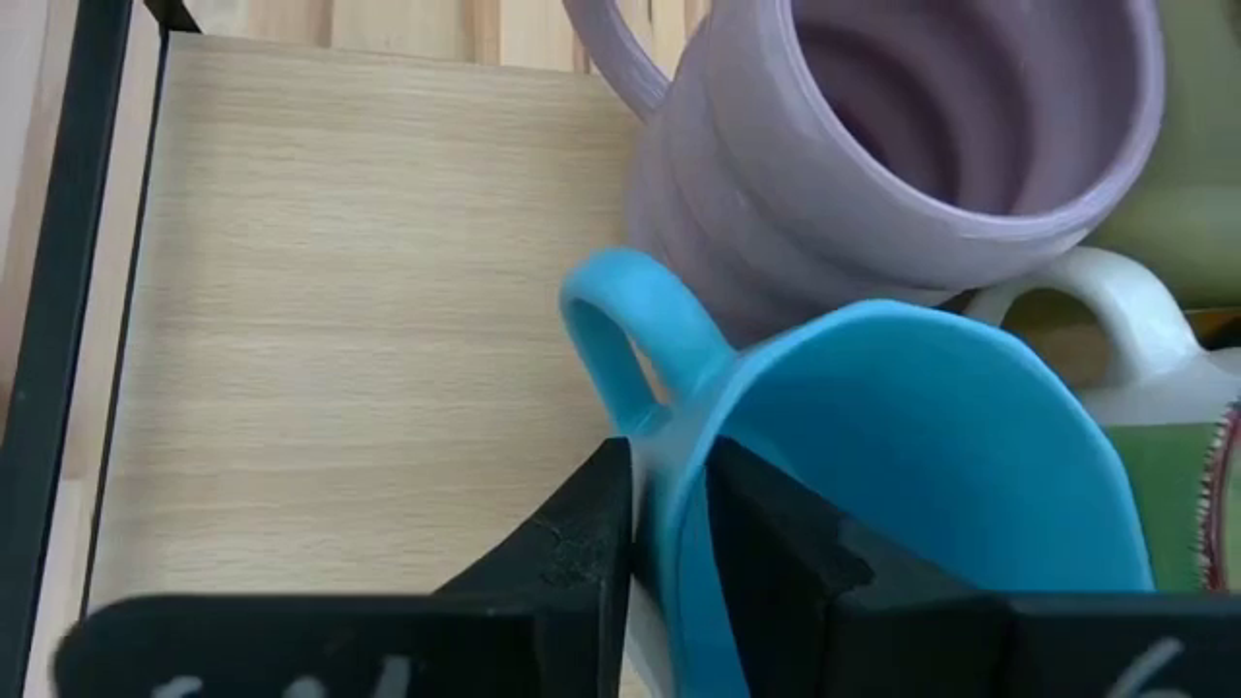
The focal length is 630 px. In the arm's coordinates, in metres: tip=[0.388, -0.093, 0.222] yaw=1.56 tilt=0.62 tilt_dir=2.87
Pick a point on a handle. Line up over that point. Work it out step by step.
Handle: pixel (627, 301)
Spot straight below the gripper: (676, 458)
Offset right in the picture ≈ -0.008 m
Offset up in the picture ≈ 0.028 m
Picture right, in the arm's axes = (cos(yaw), sin(yaw)) = (cos(1.56), sin(1.56)) = (0.011, 1.000)
Picture up, in the arm's axes = (-sin(yaw), cos(yaw)) = (-1.000, 0.011)
Move = offset right × picture right + offset up × picture up = -0.008 × (0.011, 1.000) + 0.028 × (-1.000, 0.011) = (-0.028, -0.008) m
Target = tip + move = (0.388, -0.093) + (-0.028, -0.008) = (0.360, -0.101) m
Distance to move = √((-0.028)² + (-0.008)²) = 0.029 m
Lined up before moving (within 0.02 m)? 0.029 ≥ 0.02, so no
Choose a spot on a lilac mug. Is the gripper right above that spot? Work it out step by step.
Lilac mug: pixel (786, 196)
Spot straight below the gripper: (676, 458)
Offset right in the picture ≈ 0.019 m
Offset up in the picture ≈ 0.045 m
Picture right, in the arm's axes = (cos(yaw), sin(yaw)) = (cos(1.56), sin(1.56)) = (0.011, 1.000)
Picture up, in the arm's axes = (-sin(yaw), cos(yaw)) = (-1.000, 0.011)
Move = offset right × picture right + offset up × picture up = 0.019 × (0.011, 1.000) + 0.045 × (-1.000, 0.011) = (-0.045, 0.019) m
Target = tip + move = (0.388, -0.093) + (-0.045, 0.019) = (0.343, -0.074) m
Distance to move = √((-0.045)² + 0.019²) = 0.049 m
Lined up (within 0.02 m)? 0.049 ≥ 0.02, so no
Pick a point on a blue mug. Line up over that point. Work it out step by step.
Blue mug: pixel (894, 400)
Spot straight below the gripper: (676, 458)
Offset right in the picture ≈ 0.048 m
Offset up in the picture ≈ 0.013 m
Picture right, in the arm's axes = (cos(yaw), sin(yaw)) = (cos(1.56), sin(1.56)) = (0.011, 1.000)
Picture up, in the arm's axes = (-sin(yaw), cos(yaw)) = (-1.000, 0.011)
Move = offset right × picture right + offset up × picture up = 0.048 × (0.011, 1.000) + 0.013 × (-1.000, 0.011) = (-0.012, 0.048) m
Target = tip + move = (0.388, -0.093) + (-0.012, 0.048) = (0.376, -0.045) m
Distance to move = √((-0.012)² + 0.048²) = 0.049 m
Lined up before moving (within 0.02 m)? 0.049 ≥ 0.02, so no
